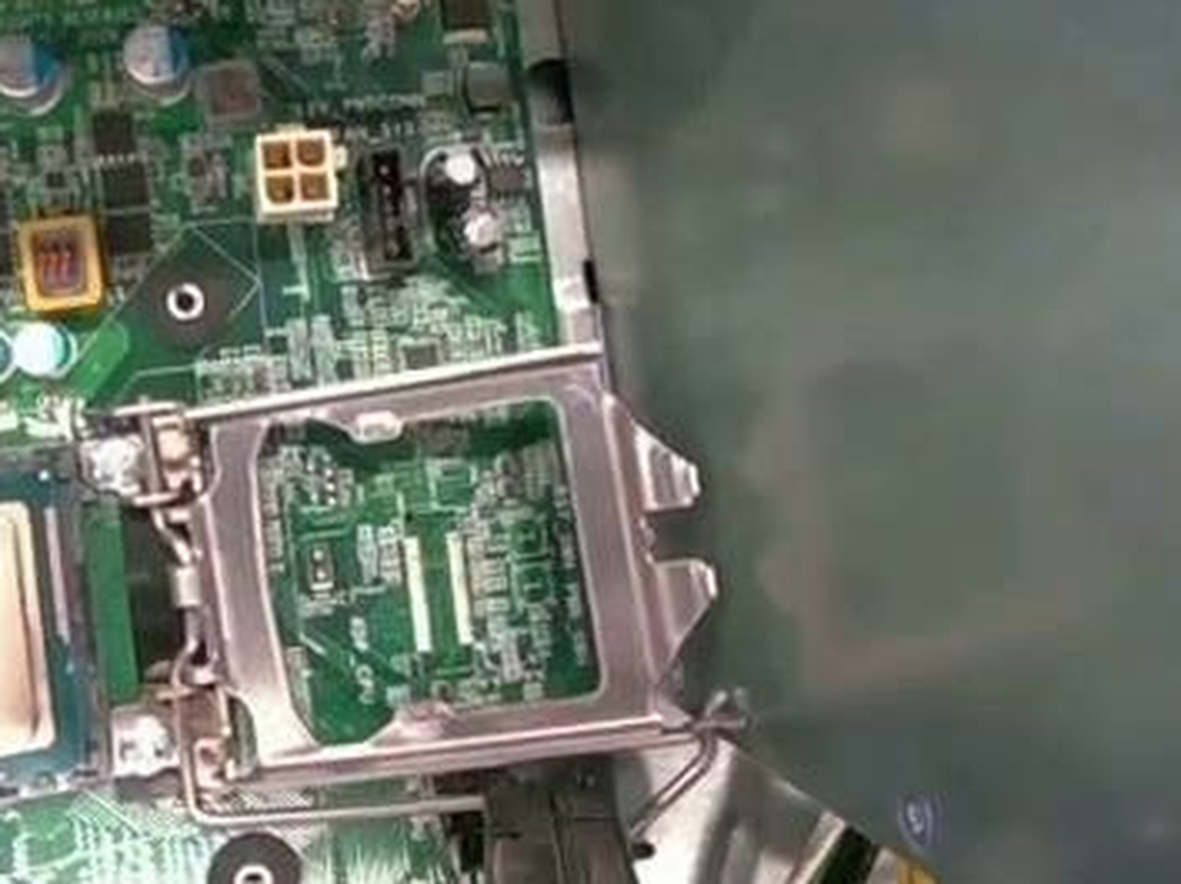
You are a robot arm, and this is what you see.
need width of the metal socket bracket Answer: 5.6 cm
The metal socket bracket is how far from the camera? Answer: 15.8 cm
